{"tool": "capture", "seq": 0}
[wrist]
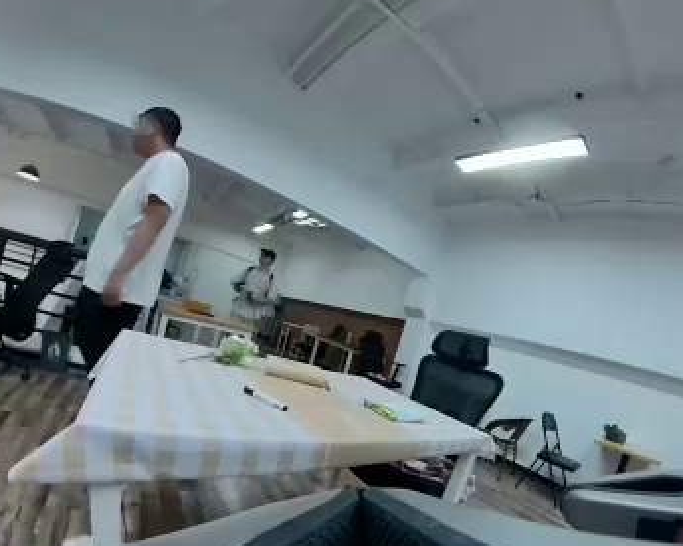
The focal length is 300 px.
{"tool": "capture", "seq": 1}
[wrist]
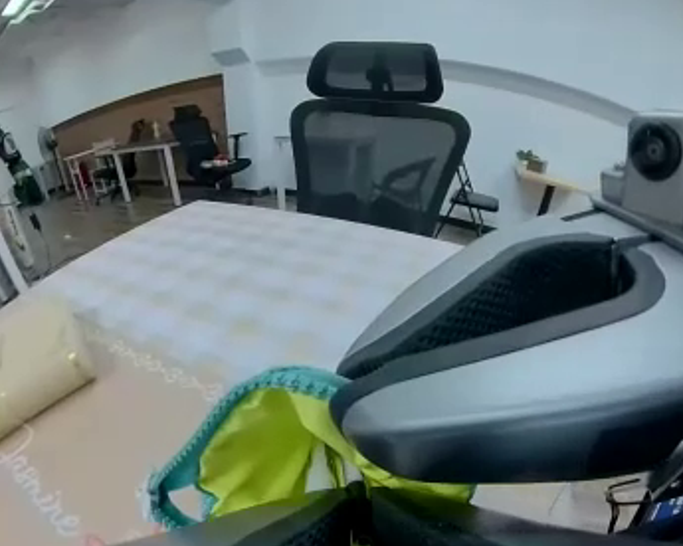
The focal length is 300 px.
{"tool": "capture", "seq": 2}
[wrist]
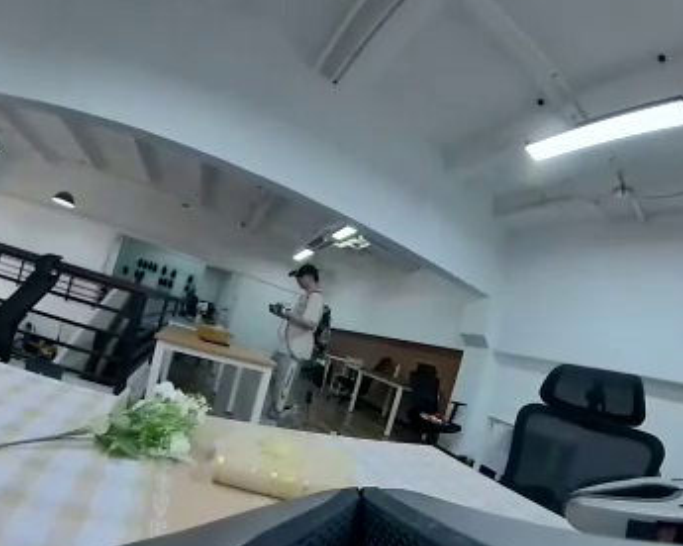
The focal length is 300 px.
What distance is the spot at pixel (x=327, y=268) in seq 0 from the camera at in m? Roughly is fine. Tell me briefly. Roughly 6.9 meters.
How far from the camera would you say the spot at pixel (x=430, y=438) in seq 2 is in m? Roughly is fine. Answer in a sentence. The spot at pixel (x=430, y=438) in seq 2 sits about 3.4 meters away.
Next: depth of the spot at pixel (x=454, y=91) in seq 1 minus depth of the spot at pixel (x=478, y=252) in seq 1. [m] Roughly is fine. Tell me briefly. Looks like 2.5 meters.
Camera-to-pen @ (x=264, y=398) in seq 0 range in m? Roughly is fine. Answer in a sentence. That's 0.7 meters.
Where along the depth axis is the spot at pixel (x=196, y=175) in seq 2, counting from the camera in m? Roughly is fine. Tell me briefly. Close to 4.8 meters.
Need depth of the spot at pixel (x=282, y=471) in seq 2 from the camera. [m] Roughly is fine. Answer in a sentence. I'd say 0.4 meters.
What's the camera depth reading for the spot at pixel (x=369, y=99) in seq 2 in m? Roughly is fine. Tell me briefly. Depth: 3.2 meters.
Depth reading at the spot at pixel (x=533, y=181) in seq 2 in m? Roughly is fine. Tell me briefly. Around 3.2 meters.
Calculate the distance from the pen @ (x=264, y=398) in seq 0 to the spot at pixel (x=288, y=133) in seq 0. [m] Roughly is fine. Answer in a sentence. It's about 3.4 meters.
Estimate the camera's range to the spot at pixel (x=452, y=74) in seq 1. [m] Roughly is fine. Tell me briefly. 2.5 meters, roughly.
